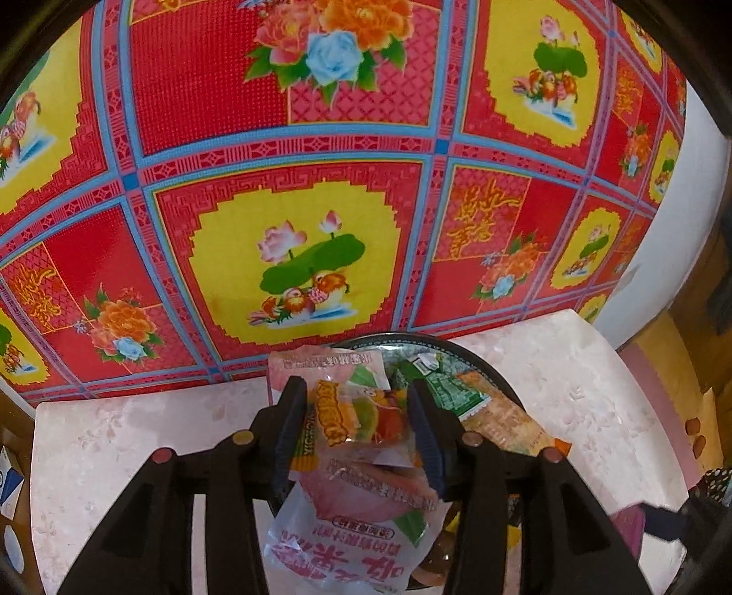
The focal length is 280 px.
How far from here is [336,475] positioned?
10.2 cm

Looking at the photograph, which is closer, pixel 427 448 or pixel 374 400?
pixel 427 448

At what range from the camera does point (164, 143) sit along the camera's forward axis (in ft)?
0.261

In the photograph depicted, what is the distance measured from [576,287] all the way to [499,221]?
8.26 inches

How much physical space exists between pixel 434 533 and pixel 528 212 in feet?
0.661

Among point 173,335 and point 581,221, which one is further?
point 581,221

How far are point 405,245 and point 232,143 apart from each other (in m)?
0.108

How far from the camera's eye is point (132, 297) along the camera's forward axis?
4.89 inches

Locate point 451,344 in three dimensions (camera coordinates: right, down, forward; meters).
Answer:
(0.074, 0.025, 0.205)

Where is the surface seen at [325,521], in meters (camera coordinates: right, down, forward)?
(-0.012, 0.087, 0.092)

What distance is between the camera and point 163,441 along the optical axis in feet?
0.488

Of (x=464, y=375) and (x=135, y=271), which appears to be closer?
(x=135, y=271)

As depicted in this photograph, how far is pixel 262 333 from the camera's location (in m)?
0.177

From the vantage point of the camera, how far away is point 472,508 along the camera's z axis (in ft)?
0.164

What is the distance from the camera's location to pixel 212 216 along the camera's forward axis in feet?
0.368

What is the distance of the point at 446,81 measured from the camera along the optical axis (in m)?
0.091

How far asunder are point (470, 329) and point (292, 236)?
0.614 ft

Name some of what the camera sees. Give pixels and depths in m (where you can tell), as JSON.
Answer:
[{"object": "large pink-and-white bag", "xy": [352, 536], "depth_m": 0.089}, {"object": "small clear candy packet", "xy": [357, 414]}]
